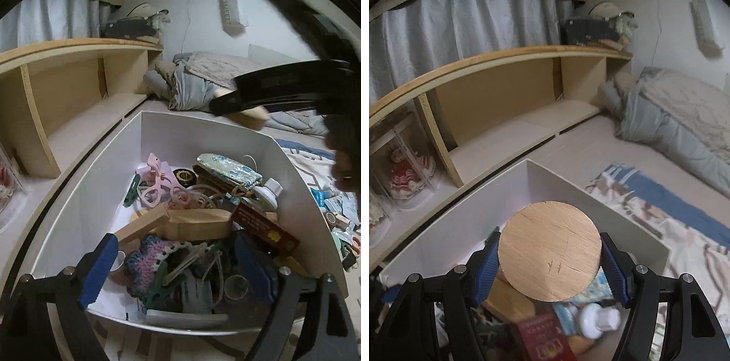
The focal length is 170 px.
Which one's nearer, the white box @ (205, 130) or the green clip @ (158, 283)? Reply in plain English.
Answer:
Of the two, the white box @ (205, 130) and the green clip @ (158, 283), the one nearest the camera is the green clip.
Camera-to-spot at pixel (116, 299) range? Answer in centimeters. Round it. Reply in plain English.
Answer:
The camera sees the spot at pixel (116, 299) at a depth of 14 cm.
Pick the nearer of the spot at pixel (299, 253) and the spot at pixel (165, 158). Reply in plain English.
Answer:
Of the spot at pixel (299, 253) and the spot at pixel (165, 158), the shallower in depth is the spot at pixel (299, 253).
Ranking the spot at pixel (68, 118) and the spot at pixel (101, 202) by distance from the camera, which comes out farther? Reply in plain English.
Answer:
Given the spot at pixel (68, 118) and the spot at pixel (101, 202), the farther one from the lens is the spot at pixel (68, 118).
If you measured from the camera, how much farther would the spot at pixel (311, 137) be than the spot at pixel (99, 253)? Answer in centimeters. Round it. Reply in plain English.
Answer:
The depth gap between the spot at pixel (99, 253) and the farther spot at pixel (311, 137) is 55 cm.
